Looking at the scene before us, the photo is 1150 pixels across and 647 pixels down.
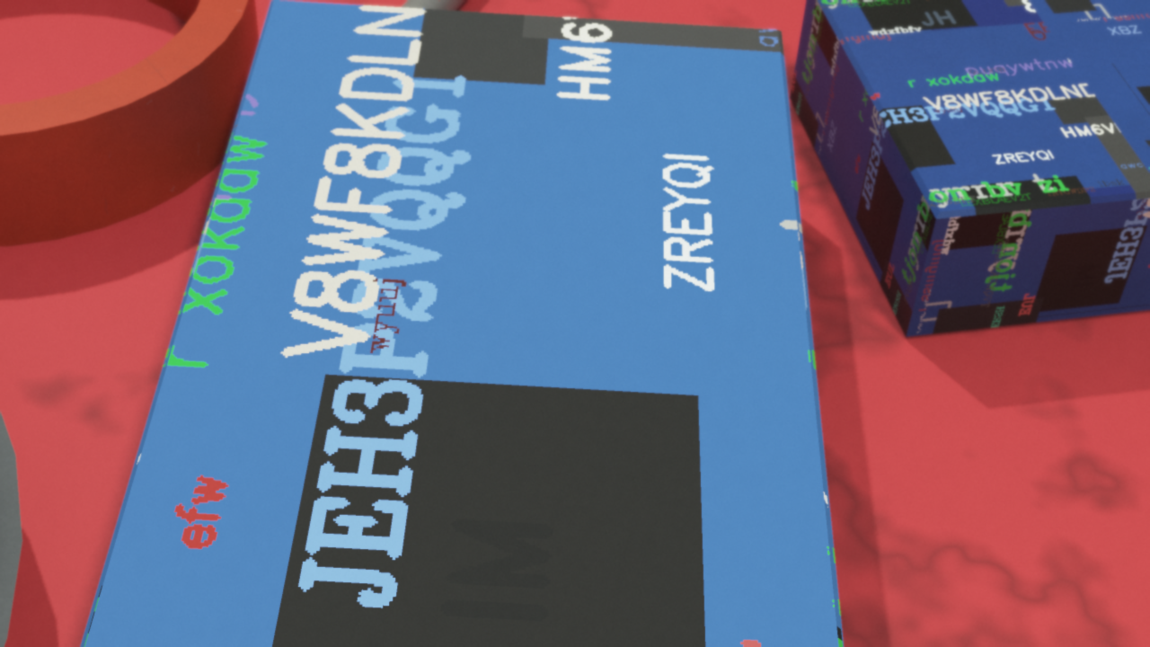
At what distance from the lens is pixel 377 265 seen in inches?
9.68

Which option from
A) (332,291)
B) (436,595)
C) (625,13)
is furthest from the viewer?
(625,13)

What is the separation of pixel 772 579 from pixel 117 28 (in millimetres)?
205

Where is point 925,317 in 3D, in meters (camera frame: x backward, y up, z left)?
(-0.288, 0.001, -0.060)

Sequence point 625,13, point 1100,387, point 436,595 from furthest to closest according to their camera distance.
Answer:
point 625,13, point 1100,387, point 436,595

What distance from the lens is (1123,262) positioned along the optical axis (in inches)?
11.35

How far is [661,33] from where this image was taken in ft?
0.961

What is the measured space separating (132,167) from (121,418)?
52mm

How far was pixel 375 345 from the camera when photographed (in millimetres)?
234

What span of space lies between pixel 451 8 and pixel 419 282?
12.1 centimetres

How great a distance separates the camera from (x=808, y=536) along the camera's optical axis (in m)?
0.213

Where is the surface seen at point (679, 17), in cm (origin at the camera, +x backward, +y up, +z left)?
(-36.0, 6.5, -2.2)

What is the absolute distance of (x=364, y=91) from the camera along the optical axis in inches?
10.89

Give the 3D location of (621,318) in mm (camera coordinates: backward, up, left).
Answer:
(-240, 1, -7)

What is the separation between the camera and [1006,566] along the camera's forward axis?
0.839 feet

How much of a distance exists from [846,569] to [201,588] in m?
0.100

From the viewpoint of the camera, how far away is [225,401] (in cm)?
22.5

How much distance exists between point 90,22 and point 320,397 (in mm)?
156

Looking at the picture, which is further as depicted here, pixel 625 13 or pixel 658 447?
pixel 625 13

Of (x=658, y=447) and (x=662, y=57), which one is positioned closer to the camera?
(x=658, y=447)

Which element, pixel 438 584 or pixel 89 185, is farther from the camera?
pixel 89 185

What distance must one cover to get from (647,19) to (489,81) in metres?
0.087

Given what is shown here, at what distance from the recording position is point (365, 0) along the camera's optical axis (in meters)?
0.359
